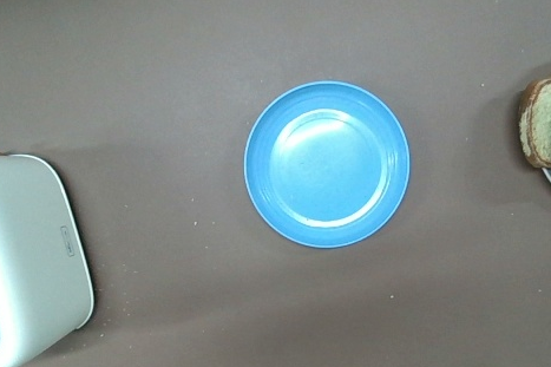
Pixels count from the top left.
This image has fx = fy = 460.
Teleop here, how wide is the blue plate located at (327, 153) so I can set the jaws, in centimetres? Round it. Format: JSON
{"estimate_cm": 20}

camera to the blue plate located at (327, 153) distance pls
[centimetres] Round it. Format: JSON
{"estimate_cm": 56}

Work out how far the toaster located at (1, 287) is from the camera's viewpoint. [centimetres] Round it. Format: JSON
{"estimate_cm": 43}

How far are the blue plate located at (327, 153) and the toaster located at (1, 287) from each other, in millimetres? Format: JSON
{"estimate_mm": 377}

